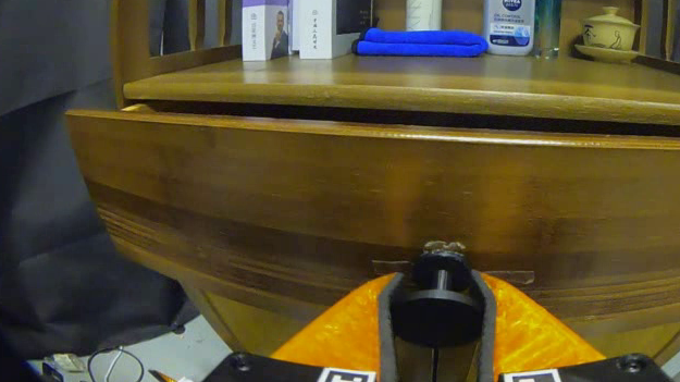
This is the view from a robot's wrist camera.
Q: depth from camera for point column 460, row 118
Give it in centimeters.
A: 17 cm
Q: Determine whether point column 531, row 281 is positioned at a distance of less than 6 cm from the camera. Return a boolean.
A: false
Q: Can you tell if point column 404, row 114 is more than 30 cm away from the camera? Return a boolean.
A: false
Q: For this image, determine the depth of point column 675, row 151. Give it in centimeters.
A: 9 cm
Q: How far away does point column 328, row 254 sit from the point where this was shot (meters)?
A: 0.17 m
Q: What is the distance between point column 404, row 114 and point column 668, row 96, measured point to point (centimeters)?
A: 17 cm
